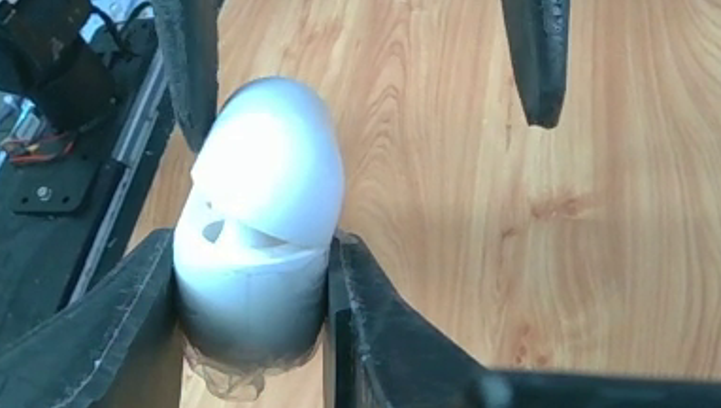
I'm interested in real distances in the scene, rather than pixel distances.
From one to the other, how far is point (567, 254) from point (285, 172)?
36.0cm

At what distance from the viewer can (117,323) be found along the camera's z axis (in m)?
0.096

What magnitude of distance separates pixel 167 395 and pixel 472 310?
13.56 inches

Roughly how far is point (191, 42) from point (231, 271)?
0.154 ft

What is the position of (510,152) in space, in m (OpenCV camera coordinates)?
(0.089, -0.032, 0.501)

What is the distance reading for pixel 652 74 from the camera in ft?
1.648

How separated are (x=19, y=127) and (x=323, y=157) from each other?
0.600m

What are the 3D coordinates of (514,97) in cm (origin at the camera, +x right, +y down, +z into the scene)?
(9.6, -6.8, 52.4)

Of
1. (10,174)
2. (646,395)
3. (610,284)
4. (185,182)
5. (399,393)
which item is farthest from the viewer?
(10,174)

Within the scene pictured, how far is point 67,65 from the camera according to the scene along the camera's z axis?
0.578m

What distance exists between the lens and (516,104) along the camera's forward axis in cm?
51.9

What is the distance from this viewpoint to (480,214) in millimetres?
483

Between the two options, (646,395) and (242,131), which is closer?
(646,395)

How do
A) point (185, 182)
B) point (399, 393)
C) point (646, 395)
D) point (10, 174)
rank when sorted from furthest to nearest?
point (10, 174) > point (185, 182) > point (399, 393) > point (646, 395)

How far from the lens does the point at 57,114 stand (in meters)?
0.599

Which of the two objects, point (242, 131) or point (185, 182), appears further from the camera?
point (185, 182)

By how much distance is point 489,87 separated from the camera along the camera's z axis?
534mm

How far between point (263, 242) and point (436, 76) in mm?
455

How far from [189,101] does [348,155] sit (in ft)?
1.305

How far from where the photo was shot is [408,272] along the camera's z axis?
0.475 metres

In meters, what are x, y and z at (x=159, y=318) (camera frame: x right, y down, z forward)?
(-0.028, 0.016, 0.109)

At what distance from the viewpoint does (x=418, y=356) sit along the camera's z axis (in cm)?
8.8
